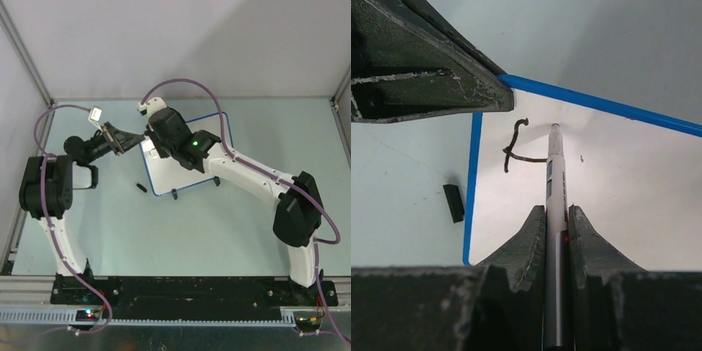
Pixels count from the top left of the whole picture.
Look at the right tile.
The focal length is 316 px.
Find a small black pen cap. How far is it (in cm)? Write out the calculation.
Pixel: (453, 202)
Opposite edges: (450, 184), (460, 221)
Apparent span = sqrt((460 - 450)**2 + (221 - 184)**2) = 38 px
Physical span ~ 4.0 cm
Distance = focal length * physical span / apparent span = 316 * 4.0 / 38 = 33.3 cm
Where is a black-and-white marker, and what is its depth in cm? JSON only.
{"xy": [556, 172], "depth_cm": 16.1}
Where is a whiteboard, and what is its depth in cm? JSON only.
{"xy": [686, 198], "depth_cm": 22.3}
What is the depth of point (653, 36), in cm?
38.5
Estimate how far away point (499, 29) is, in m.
0.36
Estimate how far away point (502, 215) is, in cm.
25.1
